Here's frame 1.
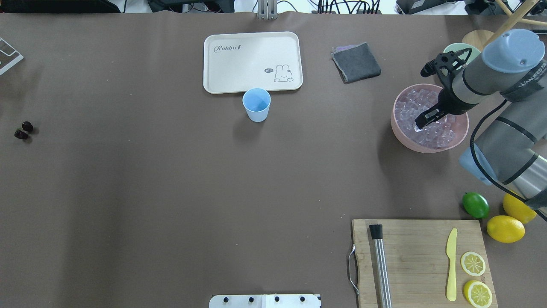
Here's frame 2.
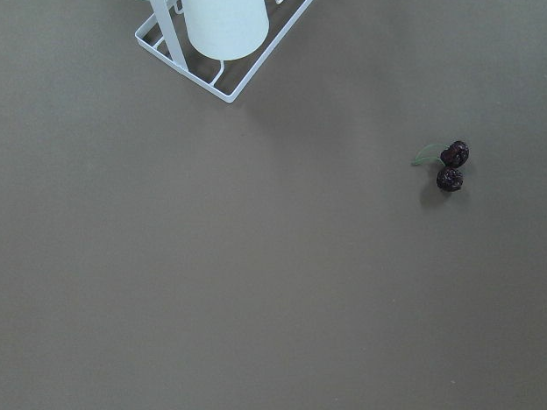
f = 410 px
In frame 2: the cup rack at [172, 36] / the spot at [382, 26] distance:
24.1 centimeters
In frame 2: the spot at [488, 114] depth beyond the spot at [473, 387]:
6.9 centimeters
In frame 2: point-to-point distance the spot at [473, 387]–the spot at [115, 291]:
35.5 centimeters
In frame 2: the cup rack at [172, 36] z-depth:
40.5 centimeters
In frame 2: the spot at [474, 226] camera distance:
41.9 centimeters
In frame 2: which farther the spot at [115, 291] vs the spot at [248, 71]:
the spot at [248, 71]
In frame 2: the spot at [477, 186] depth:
43.0 centimeters
